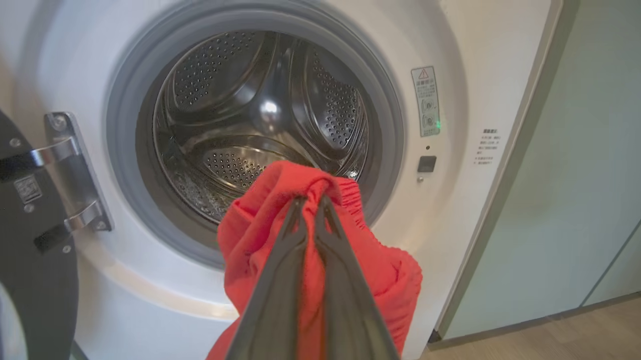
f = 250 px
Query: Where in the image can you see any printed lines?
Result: x=485, y=146
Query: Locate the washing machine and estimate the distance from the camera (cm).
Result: x=450, y=49, 24.8 cm
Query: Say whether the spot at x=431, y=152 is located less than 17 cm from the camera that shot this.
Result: no
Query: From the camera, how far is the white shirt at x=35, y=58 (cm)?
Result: not in view
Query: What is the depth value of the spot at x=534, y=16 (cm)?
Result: 24.1
